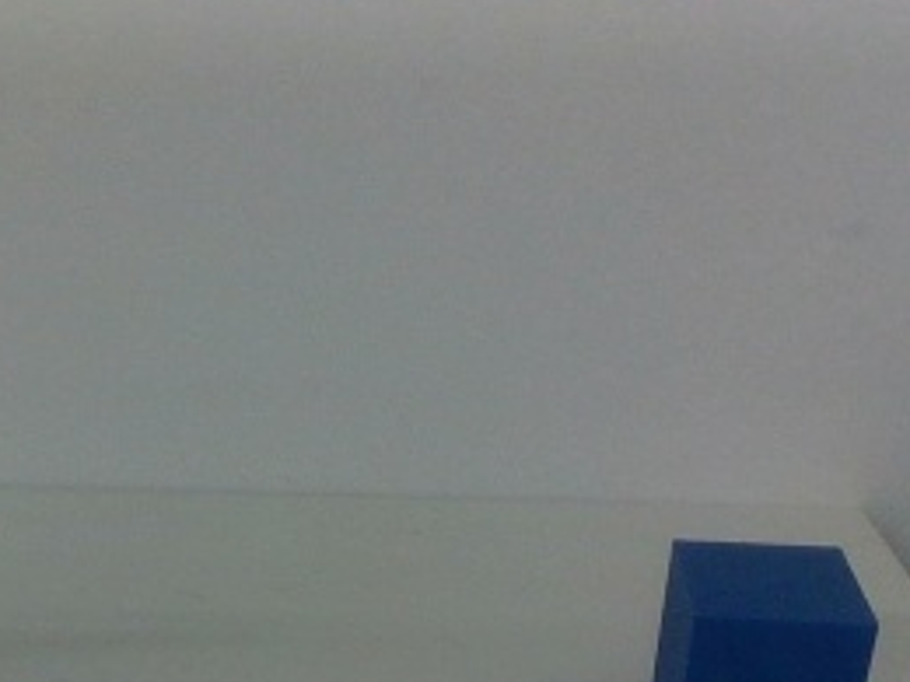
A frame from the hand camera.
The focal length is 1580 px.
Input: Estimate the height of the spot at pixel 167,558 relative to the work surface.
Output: 0.000 m
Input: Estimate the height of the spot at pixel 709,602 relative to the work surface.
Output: 0.055 m
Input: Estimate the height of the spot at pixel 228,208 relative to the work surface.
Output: 0.117 m
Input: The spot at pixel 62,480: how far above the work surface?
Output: 0.000 m
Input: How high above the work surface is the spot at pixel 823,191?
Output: 0.131 m
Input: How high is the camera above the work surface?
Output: 0.262 m
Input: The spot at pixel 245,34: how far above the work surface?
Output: 0.181 m
